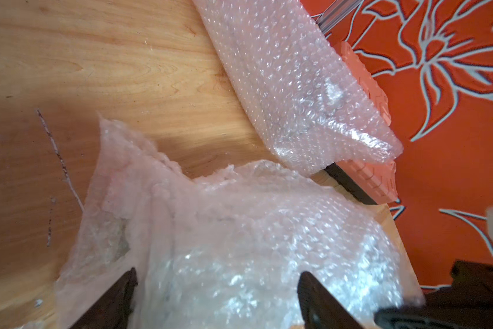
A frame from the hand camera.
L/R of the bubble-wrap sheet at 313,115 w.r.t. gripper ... right
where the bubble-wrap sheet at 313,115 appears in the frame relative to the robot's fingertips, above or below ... above
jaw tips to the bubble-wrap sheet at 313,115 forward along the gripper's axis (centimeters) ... 13.6
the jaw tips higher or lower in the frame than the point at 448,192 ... lower
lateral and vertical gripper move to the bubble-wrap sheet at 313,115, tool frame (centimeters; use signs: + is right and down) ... 9.3, -4.5
